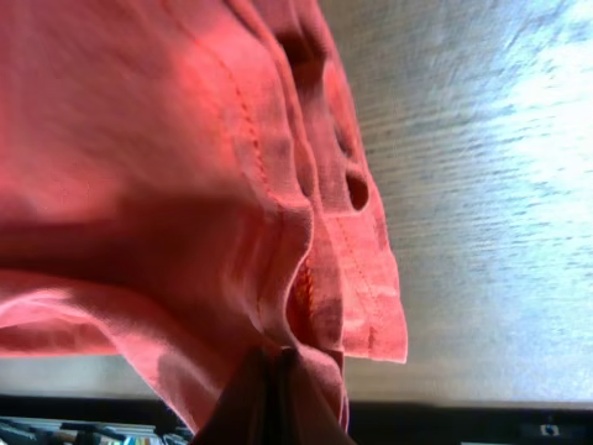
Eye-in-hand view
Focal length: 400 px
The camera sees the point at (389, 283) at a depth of 13.7 centimetres.
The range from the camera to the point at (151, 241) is 12.7 centimetres.
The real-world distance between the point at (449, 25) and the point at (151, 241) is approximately 10.1 centimetres.
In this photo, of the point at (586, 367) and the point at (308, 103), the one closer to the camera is the point at (308, 103).
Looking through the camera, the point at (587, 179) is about 10.4 centimetres away.
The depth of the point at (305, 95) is 8.2 centimetres.
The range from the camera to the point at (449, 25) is 7.6 centimetres.
